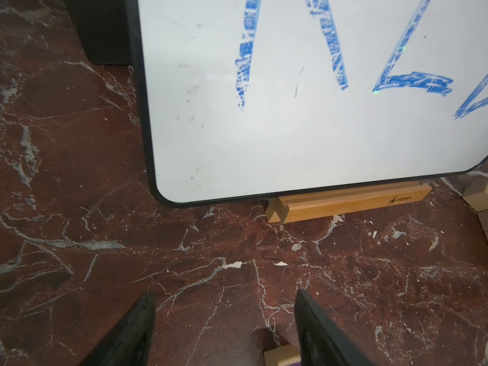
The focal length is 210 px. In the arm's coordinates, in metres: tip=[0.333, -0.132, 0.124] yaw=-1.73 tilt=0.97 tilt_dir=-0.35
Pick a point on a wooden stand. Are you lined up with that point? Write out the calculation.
Wooden stand: pixel (298, 207)
Going straight down, the gripper lands at: (192, 296)
Error right in the picture: about 0.081 m
Error up in the picture: about 0.066 m
Picture right, in the arm's axes = (cos(yaw), sin(yaw)) = (cos(-1.73), sin(-1.73)) = (-0.159, -0.987)
Picture up, in the arm's axes = (-sin(yaw), cos(yaw)) = (0.987, -0.159)
Move = error right * picture right + error up * picture up = 0.081 * (-0.159, -0.987) + 0.066 * (0.987, -0.159) = (0.052, -0.090) m
Target = tip + move = (0.333, -0.132) + (0.052, -0.090) = (0.385, -0.222) m
Length of the move = sqrt(0.052^2 + (-0.090)^2) = 0.104 m
Lined up (within 0.02 m)? 0.104 >= 0.02, so no
